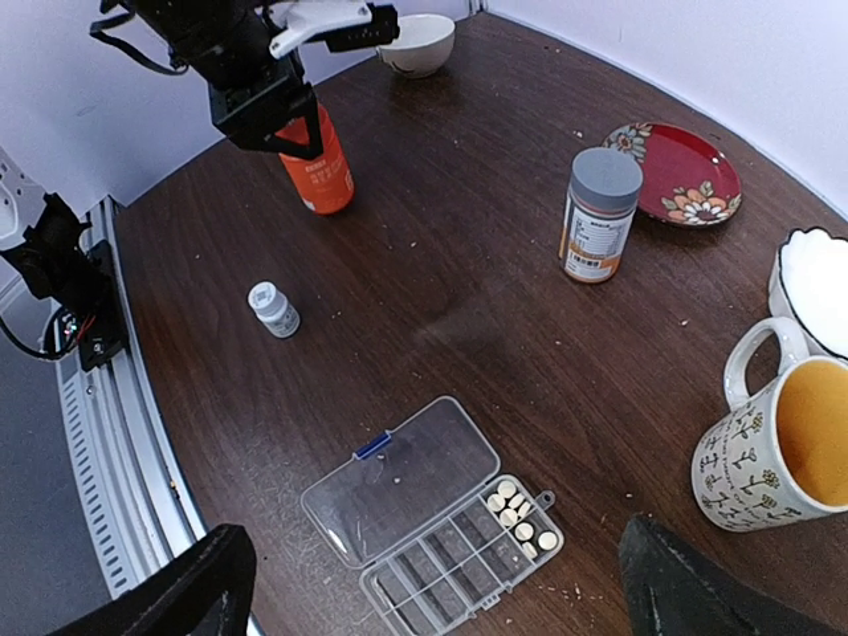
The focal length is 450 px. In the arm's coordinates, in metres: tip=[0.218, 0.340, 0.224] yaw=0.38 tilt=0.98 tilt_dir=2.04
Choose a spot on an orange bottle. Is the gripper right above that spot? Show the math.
Orange bottle: pixel (322, 179)
Where the gripper would land: (478, 563)
Error right in the image ≈ -0.113 m
Error up in the image ≈ 0.296 m
Image right, in the arm's axes = (cos(yaw), sin(yaw)) = (cos(0.38), sin(0.38)) = (0.929, 0.371)
Image up, in the arm's axes = (-sin(yaw), cos(yaw)) = (-0.371, 0.929)
Move = error right × image right + error up × image up = -0.113 × (0.929, 0.371) + 0.296 × (-0.371, 0.929) = (-0.215, 0.233) m
Goal = tip + move = (0.218, 0.340) + (-0.215, 0.233) = (0.003, 0.573) m
Distance to move = √((-0.215)² + 0.233²) = 0.317 m
Lined up (within 0.02 m)? 0.317 ≥ 0.02, so no
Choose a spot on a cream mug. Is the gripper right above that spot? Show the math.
Cream mug: pixel (770, 467)
Where the gripper would land: (478, 563)
Error right in the image ≈ 0.157 m
Error up in the image ≈ 0.023 m
Image right, in the arm's axes = (cos(yaw), sin(yaw)) = (cos(0.38), sin(0.38)) = (0.929, 0.371)
Image up, in the arm's axes = (-sin(yaw), cos(yaw)) = (-0.371, 0.929)
Move = error right × image right + error up × image up = 0.157 × (0.929, 0.371) + 0.023 × (-0.371, 0.929) = (0.137, 0.080) m
Goal = tip + move = (0.218, 0.340) + (0.137, 0.080) = (0.355, 0.420) m
Distance to move = √(0.137² + 0.080²) = 0.159 m
Lined up (within 0.02 m)? 0.159 ≥ 0.02, so no
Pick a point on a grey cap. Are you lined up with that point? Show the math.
Grey cap: pixel (604, 172)
Where the gripper would land: (478, 563)
Error right in the image ≈ 0.108 m
Error up in the image ≈ 0.232 m
Image right, in the arm's axes = (cos(yaw), sin(yaw)) = (cos(0.38), sin(0.38)) = (0.929, 0.371)
Image up, in the arm's axes = (-sin(yaw), cos(yaw)) = (-0.371, 0.929)
Move = error right × image right + error up × image up = 0.108 × (0.929, 0.371) + 0.232 × (-0.371, 0.929) = (0.014, 0.256) m
Goal = tip + move = (0.218, 0.340) + (0.014, 0.256) = (0.232, 0.596) m
Distance to move = √(0.014² + 0.256²) = 0.256 m
Lined up (within 0.02 m)? 0.256 ≥ 0.02, so no
